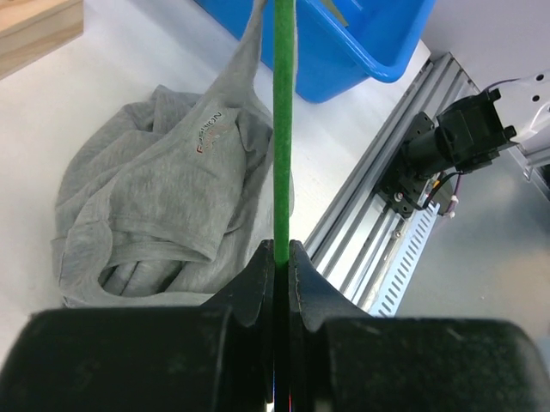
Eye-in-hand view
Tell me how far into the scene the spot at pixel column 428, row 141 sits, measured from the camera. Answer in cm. Around 46.4 cm
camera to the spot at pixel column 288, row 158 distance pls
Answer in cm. Around 11.1 cm
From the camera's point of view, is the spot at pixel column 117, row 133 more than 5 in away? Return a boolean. True
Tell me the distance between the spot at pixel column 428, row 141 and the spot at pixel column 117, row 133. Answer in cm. Around 39.0 cm
